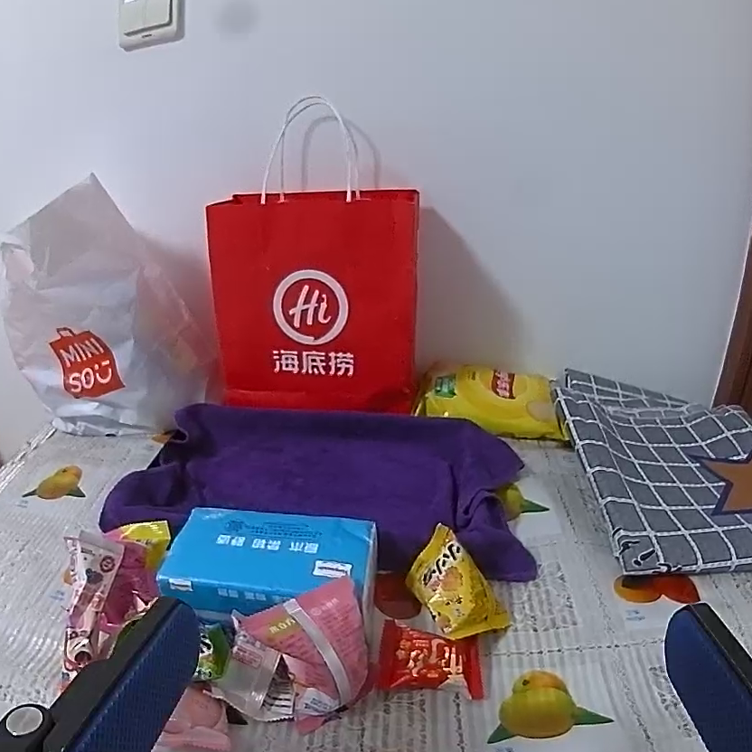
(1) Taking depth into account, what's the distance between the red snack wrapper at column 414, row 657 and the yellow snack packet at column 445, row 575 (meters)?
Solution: Approximately 0.066 meters.
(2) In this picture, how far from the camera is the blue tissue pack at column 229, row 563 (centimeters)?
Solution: I'd estimate 37.2 centimeters.
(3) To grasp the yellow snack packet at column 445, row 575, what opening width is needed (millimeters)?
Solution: I'd say 47 millimeters.
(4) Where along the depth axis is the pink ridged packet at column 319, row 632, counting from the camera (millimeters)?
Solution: Somewhere near 322 millimeters.
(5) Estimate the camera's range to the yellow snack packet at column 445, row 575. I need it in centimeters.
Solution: Close to 39.4 centimeters.
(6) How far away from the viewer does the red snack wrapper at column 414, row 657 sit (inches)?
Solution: Its depth is about 14.0 inches.
